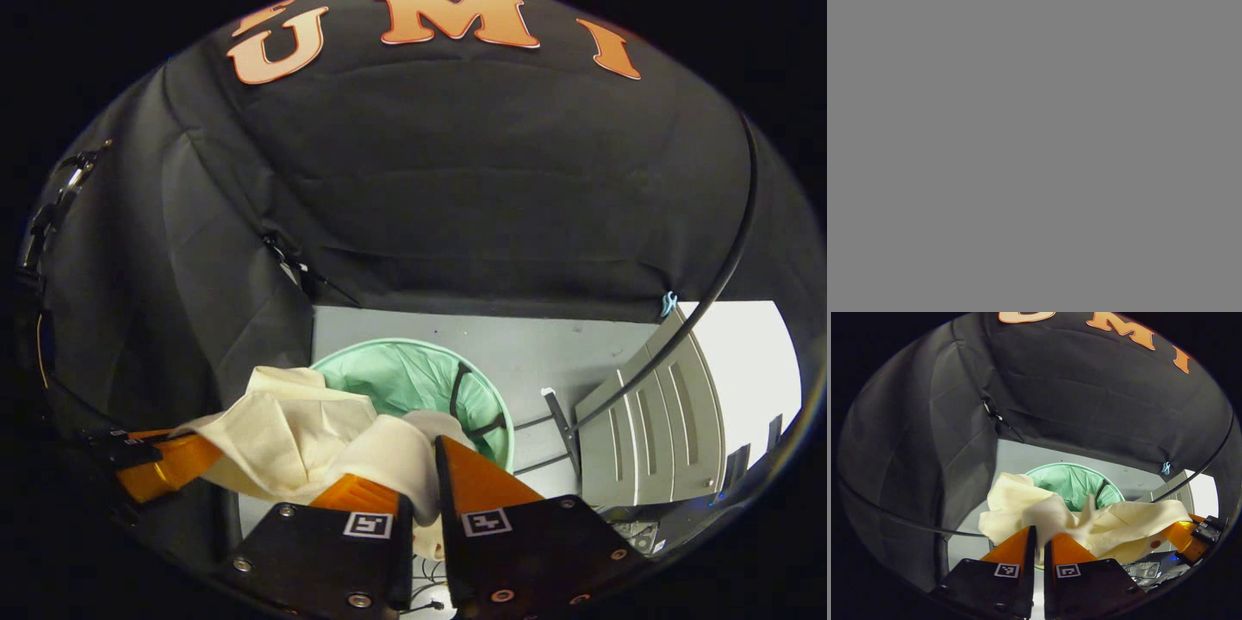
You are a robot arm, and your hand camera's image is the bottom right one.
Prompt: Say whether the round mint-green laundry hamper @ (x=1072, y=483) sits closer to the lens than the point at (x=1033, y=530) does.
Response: No.

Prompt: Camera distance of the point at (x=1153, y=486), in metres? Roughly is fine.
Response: It's about 0.84 metres away.

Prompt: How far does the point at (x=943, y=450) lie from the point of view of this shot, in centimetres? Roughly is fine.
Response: Somewhere near 60 centimetres.

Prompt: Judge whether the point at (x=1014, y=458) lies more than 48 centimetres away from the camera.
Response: Yes.

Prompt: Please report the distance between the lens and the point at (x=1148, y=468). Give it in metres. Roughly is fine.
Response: Close to 0.90 metres.

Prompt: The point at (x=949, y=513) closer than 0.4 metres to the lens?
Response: No.

